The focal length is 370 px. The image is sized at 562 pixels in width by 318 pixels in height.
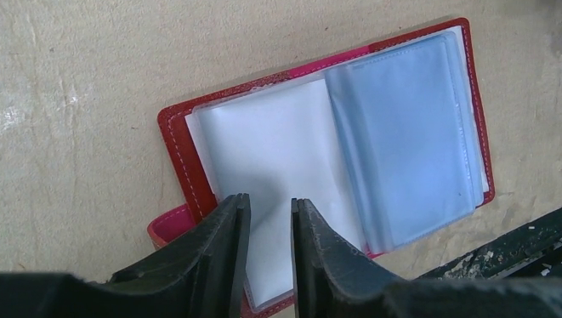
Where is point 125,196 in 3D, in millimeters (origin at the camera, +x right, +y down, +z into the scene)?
(-63, 15, 150)

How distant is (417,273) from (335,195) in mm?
77

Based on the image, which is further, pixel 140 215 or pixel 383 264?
pixel 383 264

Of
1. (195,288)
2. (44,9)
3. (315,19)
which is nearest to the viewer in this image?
(195,288)

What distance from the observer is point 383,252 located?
0.183 metres

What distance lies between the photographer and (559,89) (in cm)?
21.8

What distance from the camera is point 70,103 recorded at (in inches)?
5.44

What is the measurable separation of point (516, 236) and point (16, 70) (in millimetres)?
273

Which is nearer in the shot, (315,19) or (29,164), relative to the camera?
(29,164)

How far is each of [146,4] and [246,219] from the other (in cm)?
9.2

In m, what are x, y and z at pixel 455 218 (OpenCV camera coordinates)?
(0.091, 0.031, 0.190)

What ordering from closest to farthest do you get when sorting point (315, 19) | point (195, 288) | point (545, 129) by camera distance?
point (195, 288)
point (315, 19)
point (545, 129)

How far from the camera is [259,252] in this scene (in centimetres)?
16.7

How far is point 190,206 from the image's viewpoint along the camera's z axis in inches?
6.10

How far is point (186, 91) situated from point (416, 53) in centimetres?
10.7

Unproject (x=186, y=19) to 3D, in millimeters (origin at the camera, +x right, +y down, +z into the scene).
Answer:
(-38, -56, 146)

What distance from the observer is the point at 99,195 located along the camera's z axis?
14.7 centimetres

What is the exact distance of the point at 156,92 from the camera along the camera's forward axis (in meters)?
0.147

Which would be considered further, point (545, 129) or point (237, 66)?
point (545, 129)

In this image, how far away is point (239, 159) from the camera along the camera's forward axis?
0.154 metres

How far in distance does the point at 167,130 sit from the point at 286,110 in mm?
50

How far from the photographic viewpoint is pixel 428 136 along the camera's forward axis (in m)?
0.178
